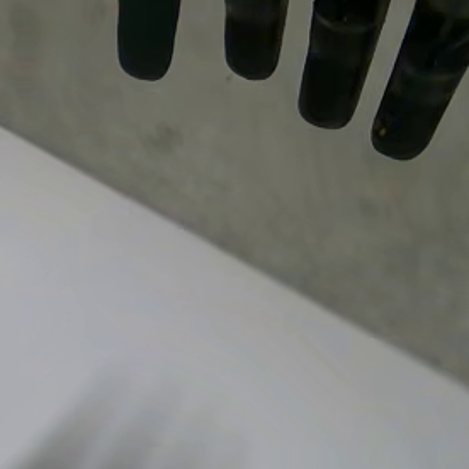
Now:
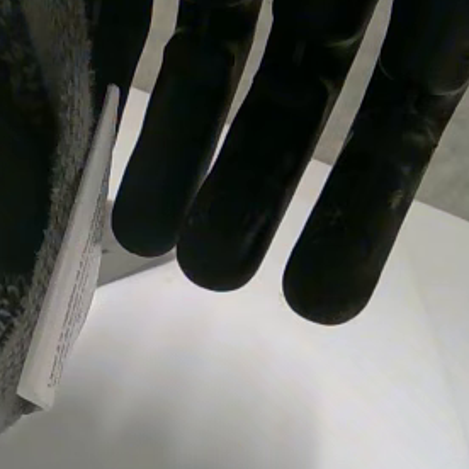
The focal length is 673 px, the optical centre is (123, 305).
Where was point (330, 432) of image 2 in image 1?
out of view
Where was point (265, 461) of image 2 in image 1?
out of view
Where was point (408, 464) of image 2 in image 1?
out of view
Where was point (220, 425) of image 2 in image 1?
out of view
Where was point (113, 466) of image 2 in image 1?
out of view
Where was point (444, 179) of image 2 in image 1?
out of view
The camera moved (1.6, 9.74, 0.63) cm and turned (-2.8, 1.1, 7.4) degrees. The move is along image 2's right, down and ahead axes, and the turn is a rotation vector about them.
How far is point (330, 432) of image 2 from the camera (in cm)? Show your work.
Match in image 1: out of view, so can't triangulate
Depth by eye ≈ 24.8 cm
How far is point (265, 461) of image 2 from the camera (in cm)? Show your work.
Match in image 1: out of view, so can't triangulate
Depth by eye ≈ 22.3 cm
